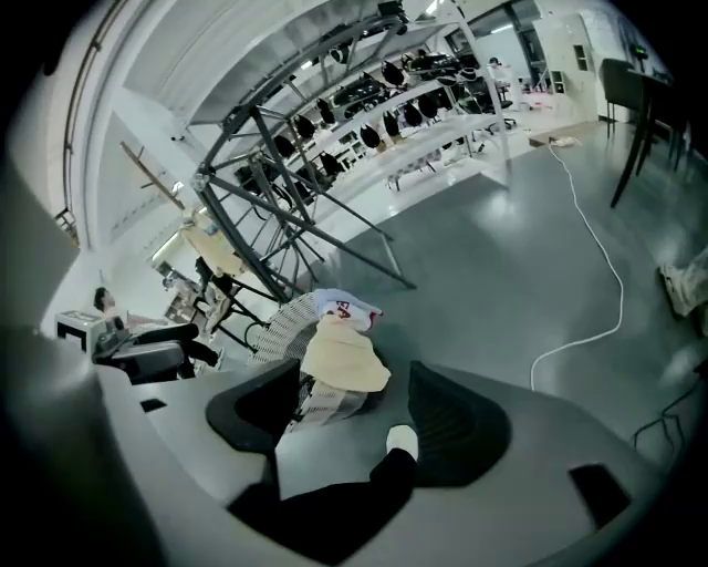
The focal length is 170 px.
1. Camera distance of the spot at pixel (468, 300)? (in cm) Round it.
approximately 62 cm
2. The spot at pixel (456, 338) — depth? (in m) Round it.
approximately 0.58 m
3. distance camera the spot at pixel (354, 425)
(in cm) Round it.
approximately 57 cm
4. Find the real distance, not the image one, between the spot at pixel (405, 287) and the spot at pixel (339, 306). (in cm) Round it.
approximately 50 cm
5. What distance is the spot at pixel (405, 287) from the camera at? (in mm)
approximately 845 mm
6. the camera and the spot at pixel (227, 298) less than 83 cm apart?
no
